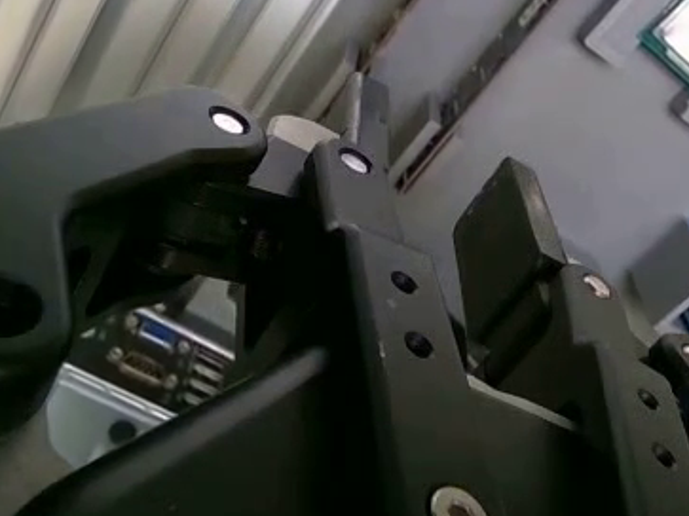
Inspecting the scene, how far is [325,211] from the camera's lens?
0.326ft

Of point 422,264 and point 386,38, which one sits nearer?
point 422,264

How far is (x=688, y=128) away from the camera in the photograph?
0.270 meters

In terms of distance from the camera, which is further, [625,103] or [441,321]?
[625,103]

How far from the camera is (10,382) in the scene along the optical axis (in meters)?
0.062

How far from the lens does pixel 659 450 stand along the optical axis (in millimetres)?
86

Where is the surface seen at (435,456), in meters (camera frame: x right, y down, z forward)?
(0.008, 0.017, 0.068)

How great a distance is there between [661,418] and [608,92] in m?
0.200

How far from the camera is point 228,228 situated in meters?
0.108

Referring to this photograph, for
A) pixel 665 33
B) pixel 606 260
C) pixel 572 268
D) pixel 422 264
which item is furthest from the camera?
pixel 606 260

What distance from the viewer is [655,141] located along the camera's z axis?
0.274 meters

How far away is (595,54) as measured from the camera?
0.256 meters

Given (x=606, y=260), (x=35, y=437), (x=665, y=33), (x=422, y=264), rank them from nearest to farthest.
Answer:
(x=35, y=437) < (x=422, y=264) < (x=665, y=33) < (x=606, y=260)

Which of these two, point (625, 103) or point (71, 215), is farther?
point (625, 103)

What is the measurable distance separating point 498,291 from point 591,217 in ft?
0.593

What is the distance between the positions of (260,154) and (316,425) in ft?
0.152

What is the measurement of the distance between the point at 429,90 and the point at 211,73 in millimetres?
82

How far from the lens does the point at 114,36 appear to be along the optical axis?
0.275 m

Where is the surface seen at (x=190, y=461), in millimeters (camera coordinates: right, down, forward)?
(-13, 17, 66)

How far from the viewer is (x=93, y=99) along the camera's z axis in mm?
290

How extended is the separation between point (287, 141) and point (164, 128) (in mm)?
30

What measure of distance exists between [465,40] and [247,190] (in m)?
0.176

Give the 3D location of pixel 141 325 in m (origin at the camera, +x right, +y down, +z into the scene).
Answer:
(-0.085, 0.028, 0.328)
